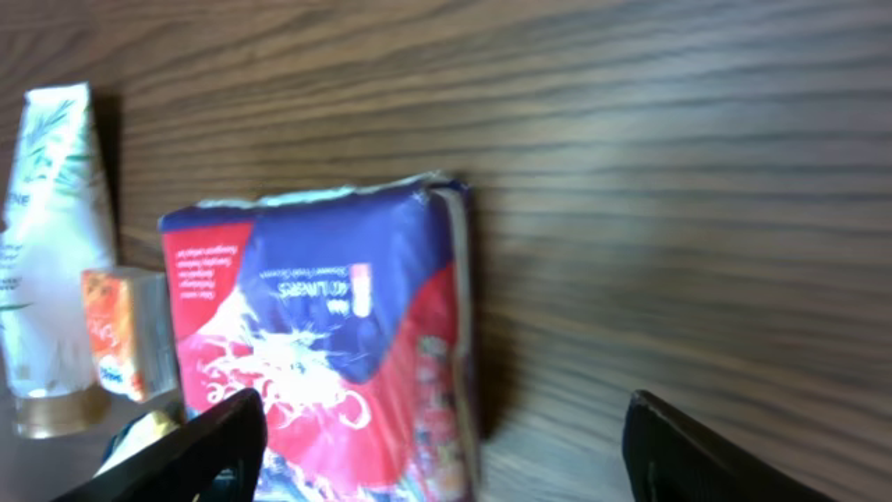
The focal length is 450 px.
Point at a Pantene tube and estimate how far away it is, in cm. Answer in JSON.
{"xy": [57, 211], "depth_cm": 25.6}
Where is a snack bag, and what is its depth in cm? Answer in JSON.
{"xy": [321, 297], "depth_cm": 15.2}
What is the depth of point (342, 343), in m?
0.15
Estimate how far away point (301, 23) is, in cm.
20.6
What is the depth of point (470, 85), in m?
0.18
